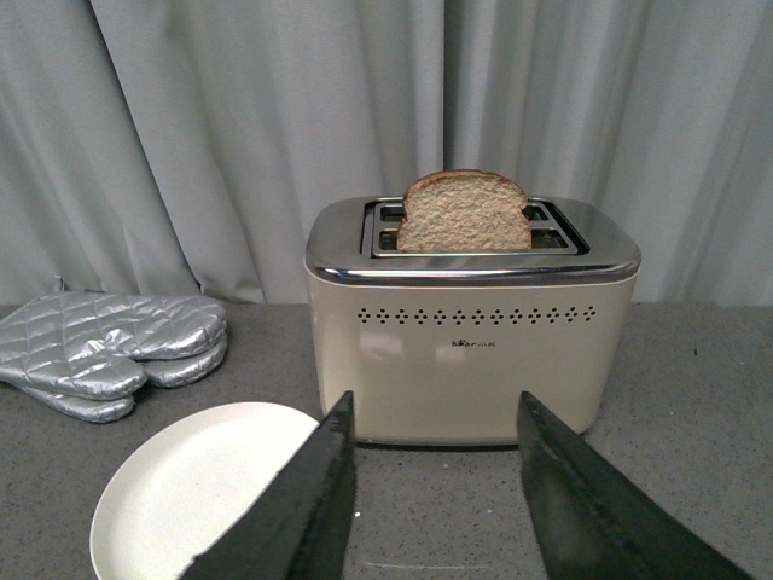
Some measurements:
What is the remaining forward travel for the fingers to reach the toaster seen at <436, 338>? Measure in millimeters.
approx. 207 millimeters

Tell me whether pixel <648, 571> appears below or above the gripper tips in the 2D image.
below

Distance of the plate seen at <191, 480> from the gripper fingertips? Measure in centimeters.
approx. 36.0 centimeters

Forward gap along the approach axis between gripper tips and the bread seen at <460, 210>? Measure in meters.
approx. 0.258 meters

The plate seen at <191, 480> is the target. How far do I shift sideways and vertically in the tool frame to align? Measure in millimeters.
left 169 millimeters, then down 257 millimeters

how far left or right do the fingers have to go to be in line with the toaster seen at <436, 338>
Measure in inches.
right 1.1 inches

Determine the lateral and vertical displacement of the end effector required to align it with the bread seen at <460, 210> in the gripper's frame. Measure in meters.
right 0.045 meters, then down 0.052 meters

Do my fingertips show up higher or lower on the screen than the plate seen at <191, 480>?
higher

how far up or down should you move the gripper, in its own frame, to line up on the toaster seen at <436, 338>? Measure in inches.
down 5.1 inches

